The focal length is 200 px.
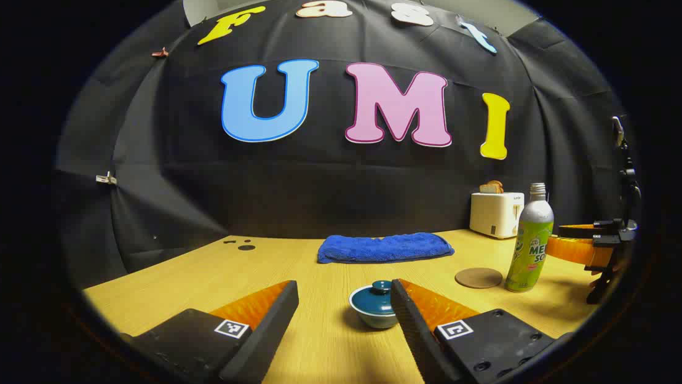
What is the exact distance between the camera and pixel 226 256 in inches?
18.03

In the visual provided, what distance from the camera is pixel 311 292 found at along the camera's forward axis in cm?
30.5

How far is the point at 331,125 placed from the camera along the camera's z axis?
1.928 feet

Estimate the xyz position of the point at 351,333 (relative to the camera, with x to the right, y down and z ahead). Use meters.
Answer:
(0.010, 0.195, 0.183)

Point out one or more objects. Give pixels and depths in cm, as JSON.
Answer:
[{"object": "light wooden table", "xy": [198, 281], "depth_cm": 27.5}, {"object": "round brown coaster", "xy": [478, 277], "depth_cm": 27.9}, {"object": "folded blue towel", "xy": [385, 247], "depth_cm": 50.7}]

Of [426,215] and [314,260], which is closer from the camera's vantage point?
[314,260]

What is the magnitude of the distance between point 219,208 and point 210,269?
12.82 inches

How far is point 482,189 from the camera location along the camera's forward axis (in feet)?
2.189

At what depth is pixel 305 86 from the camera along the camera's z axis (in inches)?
21.22

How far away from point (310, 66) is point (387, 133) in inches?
14.49

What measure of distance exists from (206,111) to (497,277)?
0.938m

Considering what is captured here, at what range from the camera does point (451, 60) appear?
0.563 metres

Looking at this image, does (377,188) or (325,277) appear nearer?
(325,277)

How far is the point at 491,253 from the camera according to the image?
1.306ft

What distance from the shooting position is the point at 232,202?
61.5cm

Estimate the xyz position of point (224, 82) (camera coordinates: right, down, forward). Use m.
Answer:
(-0.402, -0.423, 0.490)

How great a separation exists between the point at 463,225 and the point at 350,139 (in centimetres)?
60.5
